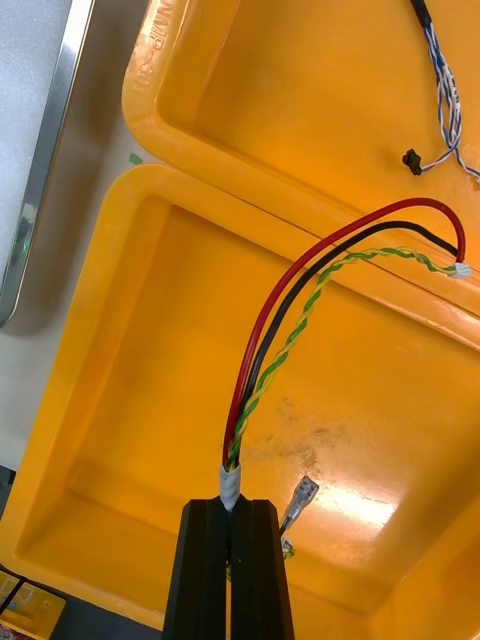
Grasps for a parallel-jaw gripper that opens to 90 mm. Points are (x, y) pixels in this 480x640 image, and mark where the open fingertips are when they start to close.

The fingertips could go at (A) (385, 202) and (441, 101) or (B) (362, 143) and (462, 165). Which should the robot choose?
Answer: B

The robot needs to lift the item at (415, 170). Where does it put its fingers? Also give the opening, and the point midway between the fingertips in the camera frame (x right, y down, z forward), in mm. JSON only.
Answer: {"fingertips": [[373, 152], [442, 179]], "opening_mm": 43, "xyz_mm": [101, -88, 224]}

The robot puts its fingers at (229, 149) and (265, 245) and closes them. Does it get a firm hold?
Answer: No

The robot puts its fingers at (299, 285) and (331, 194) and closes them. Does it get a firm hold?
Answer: Yes

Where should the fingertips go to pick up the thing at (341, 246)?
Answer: [[334, 183], [342, 308]]

